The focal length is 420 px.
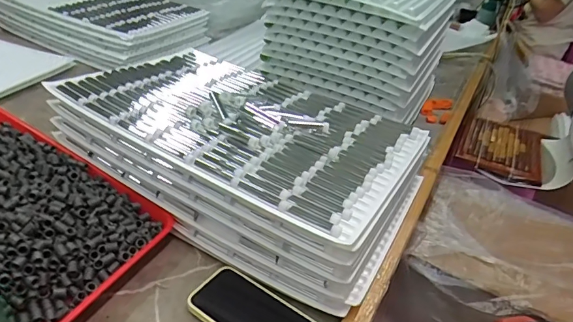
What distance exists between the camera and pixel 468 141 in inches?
56.73

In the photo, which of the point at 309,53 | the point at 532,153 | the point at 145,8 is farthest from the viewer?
the point at 532,153

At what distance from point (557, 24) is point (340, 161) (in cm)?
223.5

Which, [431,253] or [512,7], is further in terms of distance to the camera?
[512,7]

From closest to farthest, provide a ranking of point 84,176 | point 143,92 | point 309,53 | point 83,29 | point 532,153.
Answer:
1. point 84,176
2. point 143,92
3. point 309,53
4. point 83,29
5. point 532,153

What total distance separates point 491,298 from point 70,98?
2.805 feet

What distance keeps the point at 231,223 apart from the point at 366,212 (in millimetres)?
164

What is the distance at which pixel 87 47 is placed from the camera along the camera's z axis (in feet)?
3.344

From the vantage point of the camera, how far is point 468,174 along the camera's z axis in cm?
111.9

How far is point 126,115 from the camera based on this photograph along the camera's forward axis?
57.1 centimetres

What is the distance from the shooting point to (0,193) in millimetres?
504

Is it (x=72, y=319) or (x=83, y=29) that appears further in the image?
(x=83, y=29)

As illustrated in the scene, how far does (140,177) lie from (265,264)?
0.690 ft

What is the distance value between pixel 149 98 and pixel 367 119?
34.2 centimetres

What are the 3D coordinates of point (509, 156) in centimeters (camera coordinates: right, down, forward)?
(70.7, -1.6, 131.8)

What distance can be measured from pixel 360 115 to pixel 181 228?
1.104ft

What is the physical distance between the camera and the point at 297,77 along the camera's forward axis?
0.851 m

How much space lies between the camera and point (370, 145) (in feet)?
1.960

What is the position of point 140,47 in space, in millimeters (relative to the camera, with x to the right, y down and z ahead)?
(-349, -271, 993)

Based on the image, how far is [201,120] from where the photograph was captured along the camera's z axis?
578mm

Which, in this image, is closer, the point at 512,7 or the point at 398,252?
the point at 398,252

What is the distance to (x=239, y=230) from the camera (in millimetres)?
506

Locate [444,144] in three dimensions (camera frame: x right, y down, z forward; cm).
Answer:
(35.2, -3.7, 92.7)
